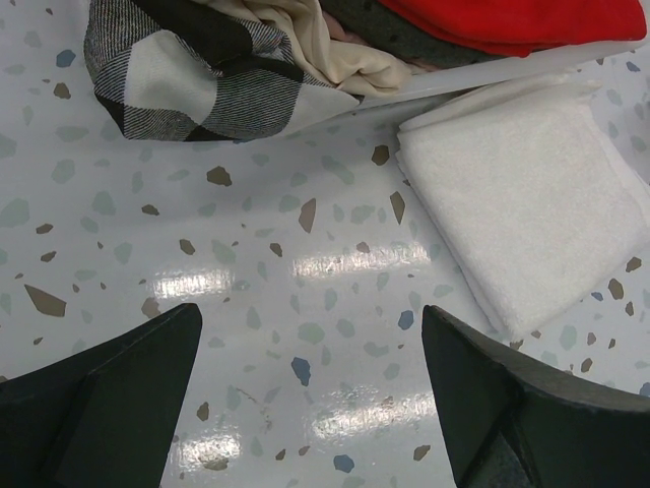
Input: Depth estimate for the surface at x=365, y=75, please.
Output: Around 0.194 m
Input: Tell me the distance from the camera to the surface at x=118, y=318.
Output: Around 0.276 m
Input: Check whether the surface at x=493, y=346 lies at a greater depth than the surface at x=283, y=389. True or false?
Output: False
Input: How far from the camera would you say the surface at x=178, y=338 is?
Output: Around 0.125 m
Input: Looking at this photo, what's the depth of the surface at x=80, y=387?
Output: Around 0.076 m
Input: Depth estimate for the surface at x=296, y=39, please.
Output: Around 0.170 m
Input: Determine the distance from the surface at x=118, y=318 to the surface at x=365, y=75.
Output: Around 0.229 m
